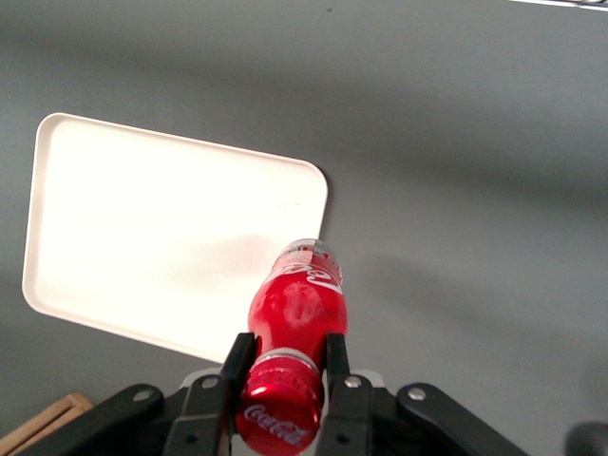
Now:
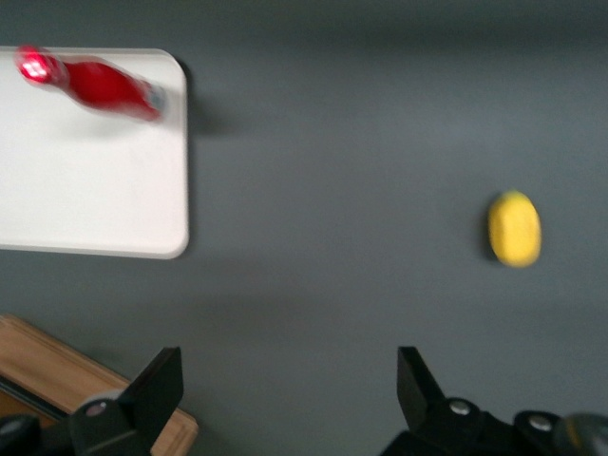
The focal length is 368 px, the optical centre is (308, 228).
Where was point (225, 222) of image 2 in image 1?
hidden
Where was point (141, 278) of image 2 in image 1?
hidden
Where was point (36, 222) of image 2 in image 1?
[134, 310]
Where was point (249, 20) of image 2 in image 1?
[411, 147]
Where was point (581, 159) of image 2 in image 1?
out of view
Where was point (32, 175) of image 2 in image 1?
[141, 261]
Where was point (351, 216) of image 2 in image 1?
[482, 373]
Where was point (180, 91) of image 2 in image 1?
[319, 207]
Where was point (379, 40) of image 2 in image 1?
[553, 194]
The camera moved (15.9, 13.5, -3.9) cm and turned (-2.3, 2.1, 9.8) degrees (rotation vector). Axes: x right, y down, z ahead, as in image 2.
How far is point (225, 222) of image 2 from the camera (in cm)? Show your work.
Same point in image 1: hidden, so can't triangulate
Depth ≈ 49.7 cm
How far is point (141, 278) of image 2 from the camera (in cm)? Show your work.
Same point in image 1: hidden, so can't triangulate
Depth ≈ 51.7 cm
